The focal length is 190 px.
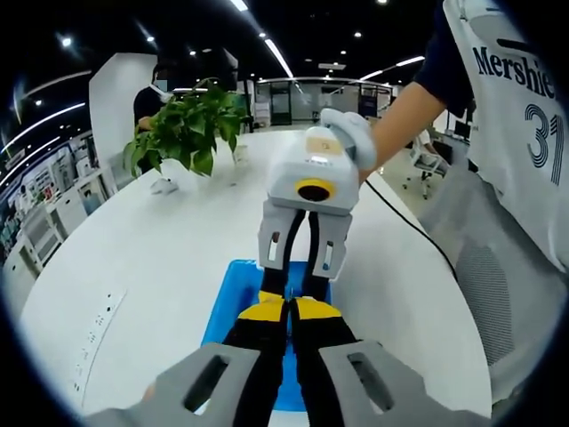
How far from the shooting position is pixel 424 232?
1.050ft

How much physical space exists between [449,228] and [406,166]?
3455mm

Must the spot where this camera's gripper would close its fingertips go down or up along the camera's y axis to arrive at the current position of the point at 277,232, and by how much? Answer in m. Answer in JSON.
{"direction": "up", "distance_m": 0.042}

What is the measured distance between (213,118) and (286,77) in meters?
6.47

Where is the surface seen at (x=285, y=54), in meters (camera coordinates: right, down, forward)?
(-0.058, -4.307, 3.707)

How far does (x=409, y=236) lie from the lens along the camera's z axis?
0.32 m

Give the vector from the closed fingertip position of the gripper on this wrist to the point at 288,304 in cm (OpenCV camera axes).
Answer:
(-0.3, 0.2, 0.1)

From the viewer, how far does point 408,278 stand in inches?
9.31

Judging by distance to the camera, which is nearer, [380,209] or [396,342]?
[396,342]

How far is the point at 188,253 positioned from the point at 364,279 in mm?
304

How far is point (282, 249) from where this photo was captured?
16.7 centimetres

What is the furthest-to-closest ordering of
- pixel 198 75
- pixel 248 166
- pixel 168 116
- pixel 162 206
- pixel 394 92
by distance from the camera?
pixel 394 92, pixel 198 75, pixel 248 166, pixel 162 206, pixel 168 116

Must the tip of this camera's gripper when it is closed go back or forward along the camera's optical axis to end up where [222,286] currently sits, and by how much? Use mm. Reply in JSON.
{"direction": "forward", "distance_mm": 77}

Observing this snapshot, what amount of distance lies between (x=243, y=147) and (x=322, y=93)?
241.47 inches

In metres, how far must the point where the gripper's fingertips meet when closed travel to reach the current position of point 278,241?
0.07

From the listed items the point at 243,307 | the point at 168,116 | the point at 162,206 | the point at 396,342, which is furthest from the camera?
the point at 162,206

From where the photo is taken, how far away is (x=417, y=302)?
19.9cm

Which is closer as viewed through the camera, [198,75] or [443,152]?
[443,152]

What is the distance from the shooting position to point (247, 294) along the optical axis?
0.24 metres

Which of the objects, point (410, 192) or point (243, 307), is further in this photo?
point (410, 192)

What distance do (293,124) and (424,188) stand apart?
5.00m

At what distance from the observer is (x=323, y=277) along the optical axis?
15.6 cm

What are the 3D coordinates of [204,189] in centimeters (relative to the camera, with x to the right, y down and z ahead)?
(-26.7, -8.1, 55.8)

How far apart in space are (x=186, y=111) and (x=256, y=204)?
32.4 centimetres

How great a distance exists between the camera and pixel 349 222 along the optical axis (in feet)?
0.56

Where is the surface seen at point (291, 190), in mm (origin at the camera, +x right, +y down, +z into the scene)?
(2, -18, 140)

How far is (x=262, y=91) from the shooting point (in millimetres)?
5527
